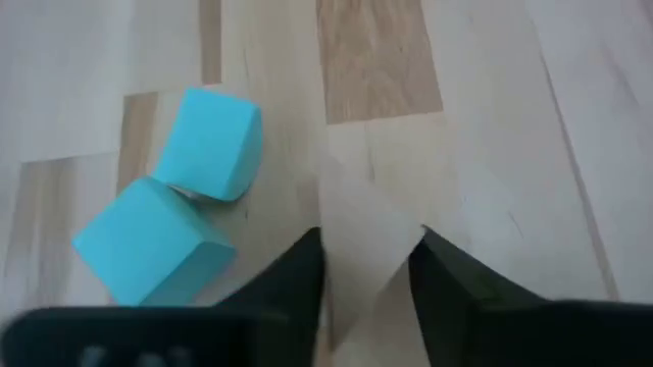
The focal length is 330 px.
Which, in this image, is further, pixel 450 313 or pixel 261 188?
pixel 261 188

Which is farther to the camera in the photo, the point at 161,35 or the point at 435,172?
the point at 161,35

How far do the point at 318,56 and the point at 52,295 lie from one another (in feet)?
0.45

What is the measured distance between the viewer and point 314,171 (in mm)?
127

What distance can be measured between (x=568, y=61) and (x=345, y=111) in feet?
0.29

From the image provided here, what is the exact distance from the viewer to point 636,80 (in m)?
0.12

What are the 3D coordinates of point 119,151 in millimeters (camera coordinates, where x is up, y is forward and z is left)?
(14, 135, 86)

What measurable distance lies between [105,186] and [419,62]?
0.14 metres

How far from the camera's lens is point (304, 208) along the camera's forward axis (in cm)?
12.3

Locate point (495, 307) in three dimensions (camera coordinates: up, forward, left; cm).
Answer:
(-2.2, 5.9, -2.9)

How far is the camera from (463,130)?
12.5 centimetres

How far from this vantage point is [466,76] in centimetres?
13.1

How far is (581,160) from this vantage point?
119 millimetres

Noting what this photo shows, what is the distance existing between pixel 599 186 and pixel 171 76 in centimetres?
17.1

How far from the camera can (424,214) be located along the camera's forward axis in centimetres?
11.9

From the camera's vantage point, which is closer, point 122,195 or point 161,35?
point 122,195

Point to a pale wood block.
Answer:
[360,240]

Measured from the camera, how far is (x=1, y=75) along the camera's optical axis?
14.9 centimetres
